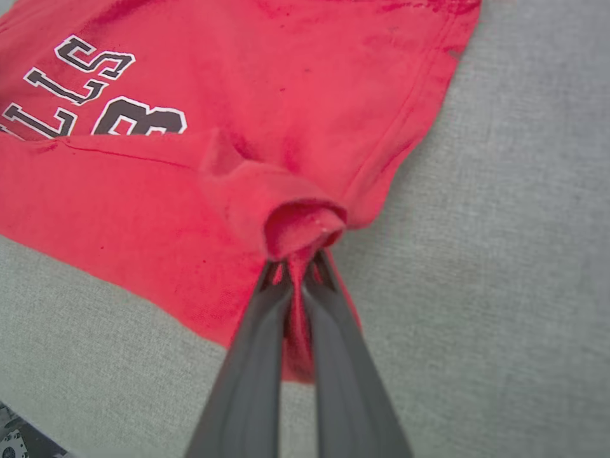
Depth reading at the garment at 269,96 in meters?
Around 0.187 m

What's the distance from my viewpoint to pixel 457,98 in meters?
Around 0.176 m

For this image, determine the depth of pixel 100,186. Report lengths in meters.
Around 0.181 m

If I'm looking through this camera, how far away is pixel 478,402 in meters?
Around 0.142 m

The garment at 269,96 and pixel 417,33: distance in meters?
Around 0.096 m

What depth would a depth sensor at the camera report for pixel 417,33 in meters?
Around 0.184 m

